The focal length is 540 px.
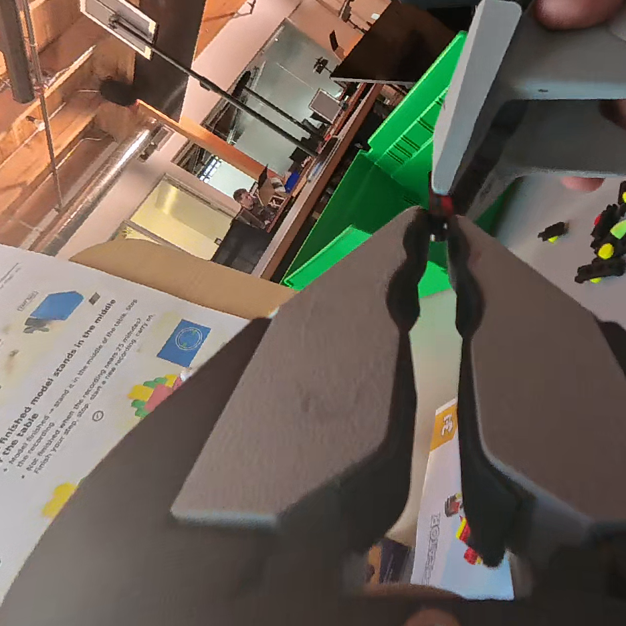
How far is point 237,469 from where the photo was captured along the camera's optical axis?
0.076 meters

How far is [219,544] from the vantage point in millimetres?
68

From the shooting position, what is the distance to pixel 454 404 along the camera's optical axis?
0.326 m

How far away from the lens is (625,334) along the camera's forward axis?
83mm

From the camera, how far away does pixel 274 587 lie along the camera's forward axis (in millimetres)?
63

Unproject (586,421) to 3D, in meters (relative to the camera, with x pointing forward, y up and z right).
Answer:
(0.071, -0.015, 0.039)

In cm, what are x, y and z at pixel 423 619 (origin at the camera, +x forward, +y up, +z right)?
(5.4, -2.9, 1.1)

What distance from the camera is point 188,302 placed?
0.424 m

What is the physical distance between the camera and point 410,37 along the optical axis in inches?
32.42

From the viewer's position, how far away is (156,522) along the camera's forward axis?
0.072 m

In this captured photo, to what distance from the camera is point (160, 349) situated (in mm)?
407

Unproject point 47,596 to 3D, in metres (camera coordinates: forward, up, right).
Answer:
(0.068, -0.029, -0.026)
